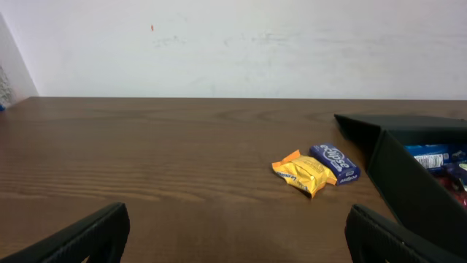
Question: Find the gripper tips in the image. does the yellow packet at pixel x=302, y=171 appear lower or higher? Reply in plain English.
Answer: The yellow packet at pixel x=302, y=171 is higher in the image.

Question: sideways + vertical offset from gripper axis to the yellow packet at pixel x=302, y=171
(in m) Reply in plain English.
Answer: To center the yellow packet at pixel x=302, y=171 on the tool axis, the gripper moves 0.094 metres right and 0.123 metres down.

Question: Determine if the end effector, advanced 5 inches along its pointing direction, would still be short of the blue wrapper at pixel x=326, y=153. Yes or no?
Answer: yes

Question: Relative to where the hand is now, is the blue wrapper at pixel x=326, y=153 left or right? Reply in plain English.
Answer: The side of the gripper that the blue wrapper at pixel x=326, y=153 is on is the right.

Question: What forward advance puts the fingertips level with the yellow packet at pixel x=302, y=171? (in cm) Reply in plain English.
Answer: Along the tool axis, the yellow packet at pixel x=302, y=171 sits beyond the tool tip by 20.3 centimetres.

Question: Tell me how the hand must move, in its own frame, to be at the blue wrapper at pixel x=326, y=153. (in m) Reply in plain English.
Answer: The fingertips will meet the blue wrapper at pixel x=326, y=153 after a gripper-frame move of 0.142 metres right, 0.120 metres down and 0.245 metres forward.

